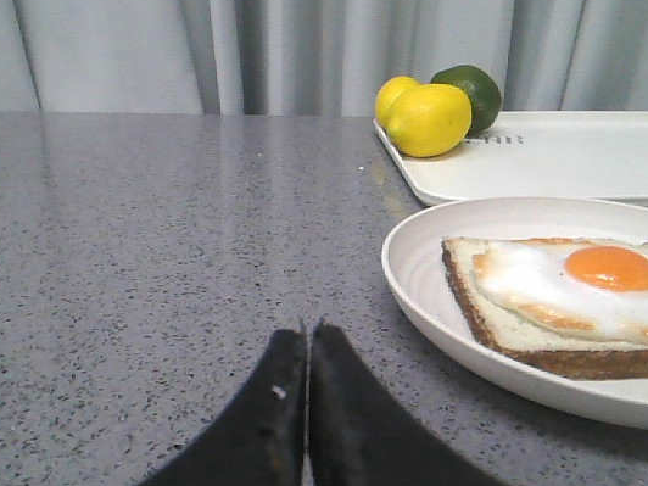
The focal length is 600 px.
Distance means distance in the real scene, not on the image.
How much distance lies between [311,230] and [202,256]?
7.4cm

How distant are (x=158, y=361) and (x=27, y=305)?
8.9 centimetres

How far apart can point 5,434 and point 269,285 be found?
0.141 m

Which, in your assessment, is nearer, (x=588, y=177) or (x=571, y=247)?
(x=571, y=247)

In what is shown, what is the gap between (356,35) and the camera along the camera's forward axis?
662 millimetres

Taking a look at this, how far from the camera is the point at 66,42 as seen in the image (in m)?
0.648

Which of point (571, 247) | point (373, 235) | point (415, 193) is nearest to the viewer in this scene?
point (571, 247)

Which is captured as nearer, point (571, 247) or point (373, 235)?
point (571, 247)

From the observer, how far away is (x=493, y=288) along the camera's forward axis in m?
0.272

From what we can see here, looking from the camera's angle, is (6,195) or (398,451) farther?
(6,195)

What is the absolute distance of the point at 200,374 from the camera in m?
0.248

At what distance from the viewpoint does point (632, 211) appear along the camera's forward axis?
1.161 feet

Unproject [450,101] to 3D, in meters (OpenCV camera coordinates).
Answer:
(0.107, -0.120, 0.509)

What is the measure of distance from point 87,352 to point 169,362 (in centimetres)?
3.8

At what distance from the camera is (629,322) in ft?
0.820

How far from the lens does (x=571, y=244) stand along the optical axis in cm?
31.4

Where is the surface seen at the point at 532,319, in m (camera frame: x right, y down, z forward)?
(0.087, 0.032, 0.256)

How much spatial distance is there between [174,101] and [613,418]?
1.912 feet

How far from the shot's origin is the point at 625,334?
9.65 inches

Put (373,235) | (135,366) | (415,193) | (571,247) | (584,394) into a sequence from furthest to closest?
1. (415,193)
2. (373,235)
3. (571,247)
4. (135,366)
5. (584,394)

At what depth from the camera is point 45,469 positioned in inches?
7.91

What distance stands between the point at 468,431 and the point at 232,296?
0.136 meters

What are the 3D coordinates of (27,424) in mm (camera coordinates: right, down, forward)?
(-109, 67, 220)
